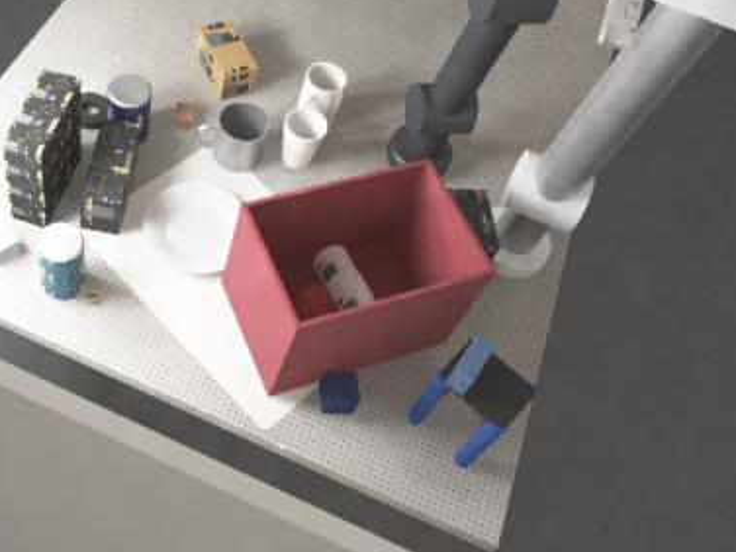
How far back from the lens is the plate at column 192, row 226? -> approximately 143 cm
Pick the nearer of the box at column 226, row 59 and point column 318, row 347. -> point column 318, row 347
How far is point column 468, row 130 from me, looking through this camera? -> approximately 152 cm
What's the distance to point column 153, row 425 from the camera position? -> approximately 210 cm
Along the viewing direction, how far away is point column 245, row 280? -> approximately 128 cm
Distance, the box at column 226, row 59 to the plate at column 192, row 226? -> approximately 33 cm
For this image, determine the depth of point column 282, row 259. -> approximately 140 cm
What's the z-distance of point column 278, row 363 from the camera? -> approximately 124 cm
